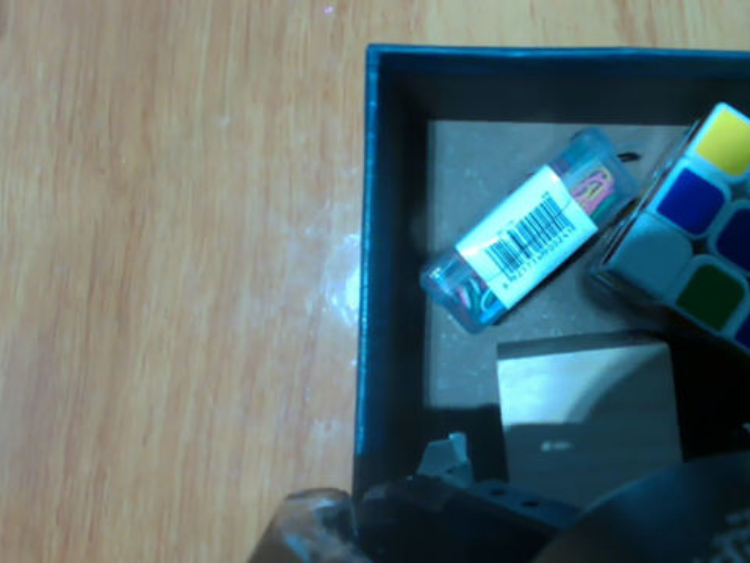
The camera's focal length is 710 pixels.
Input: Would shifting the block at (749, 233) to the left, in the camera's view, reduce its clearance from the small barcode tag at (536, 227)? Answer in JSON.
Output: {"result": "yes"}
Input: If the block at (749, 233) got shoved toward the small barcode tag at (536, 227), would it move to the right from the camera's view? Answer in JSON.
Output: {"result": "no"}
